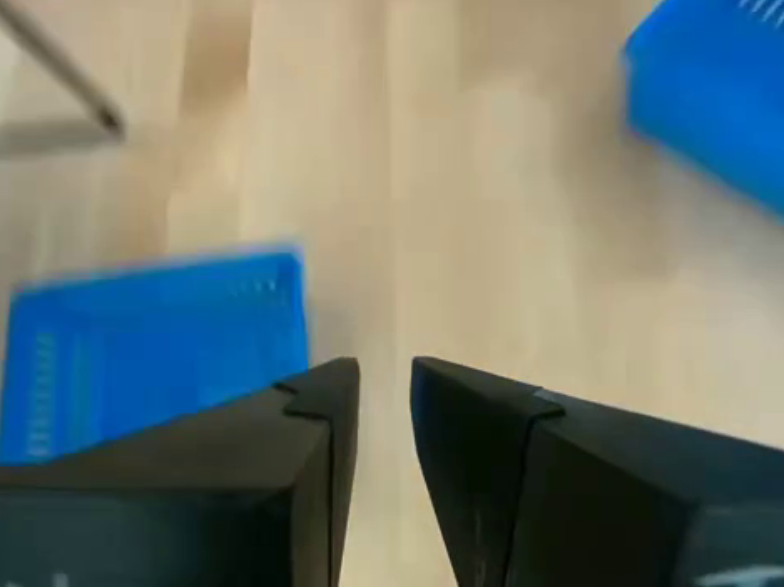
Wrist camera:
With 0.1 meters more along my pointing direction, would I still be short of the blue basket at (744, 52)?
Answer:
yes
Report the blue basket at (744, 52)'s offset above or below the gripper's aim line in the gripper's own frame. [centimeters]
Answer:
up: 7.7 centimeters
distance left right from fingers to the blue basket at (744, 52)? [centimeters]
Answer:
right: 20.1 centimeters
